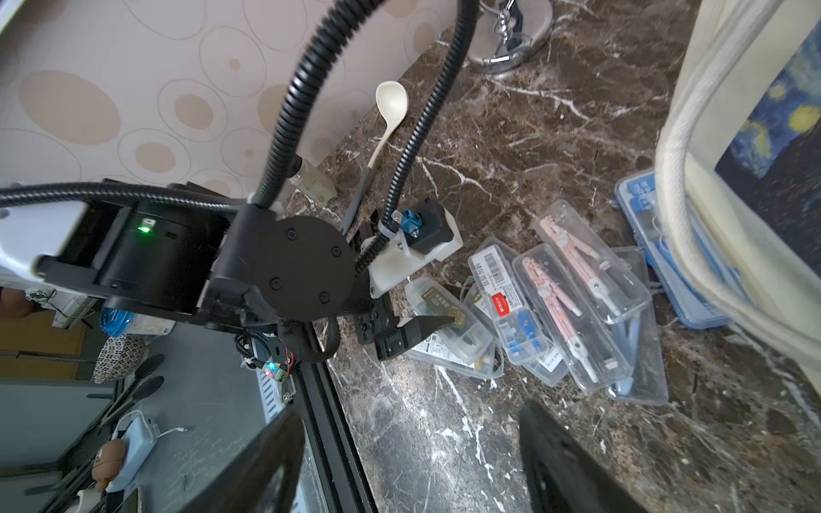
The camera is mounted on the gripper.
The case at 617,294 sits 259 millimetres from the gripper's fingertips.
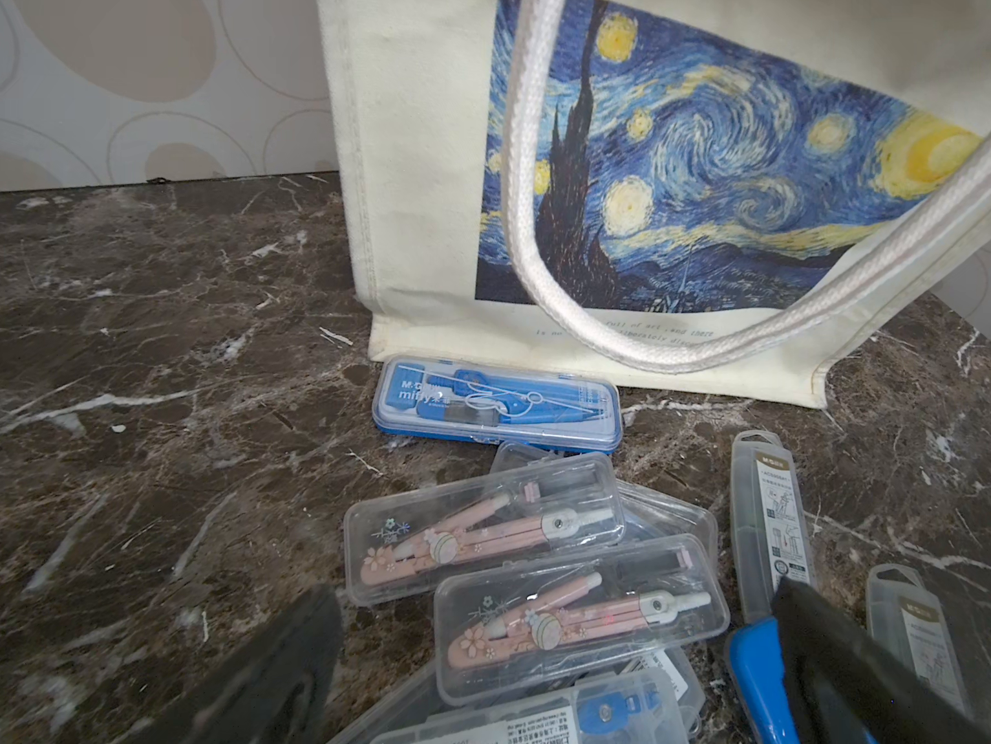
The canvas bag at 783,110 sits 216 millimetres from the gripper's fingertips.
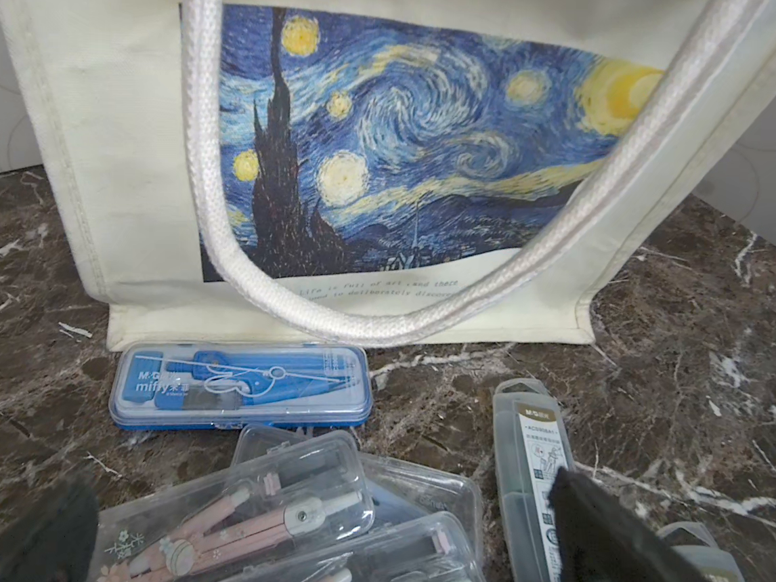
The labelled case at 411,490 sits 183 millimetres from the gripper's fingertips.
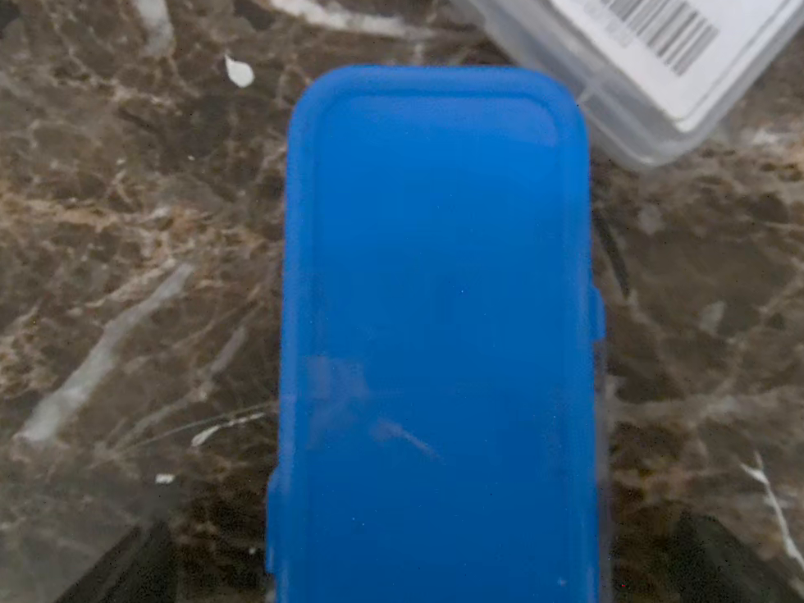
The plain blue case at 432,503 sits 21 millimetres from the gripper's fingertips.
